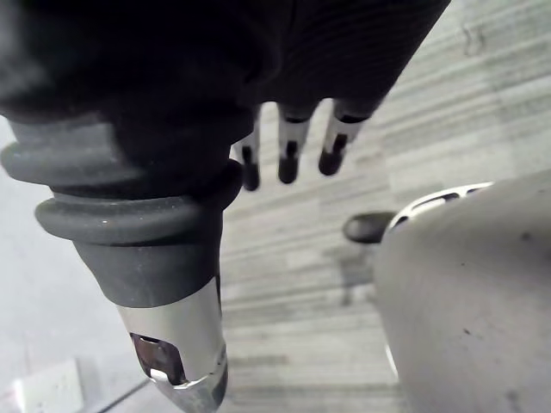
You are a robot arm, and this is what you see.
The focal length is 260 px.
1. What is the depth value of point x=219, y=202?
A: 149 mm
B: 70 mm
B
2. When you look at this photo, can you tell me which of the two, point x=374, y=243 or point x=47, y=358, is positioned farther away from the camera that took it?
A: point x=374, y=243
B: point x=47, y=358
A
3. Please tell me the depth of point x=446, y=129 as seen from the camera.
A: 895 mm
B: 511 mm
B
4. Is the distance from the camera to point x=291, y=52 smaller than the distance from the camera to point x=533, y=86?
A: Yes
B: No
A
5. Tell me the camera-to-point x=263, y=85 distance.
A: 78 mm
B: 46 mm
A
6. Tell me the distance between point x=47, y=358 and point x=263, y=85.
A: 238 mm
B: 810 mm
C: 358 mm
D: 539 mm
D
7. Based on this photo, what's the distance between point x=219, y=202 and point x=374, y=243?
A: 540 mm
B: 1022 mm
A
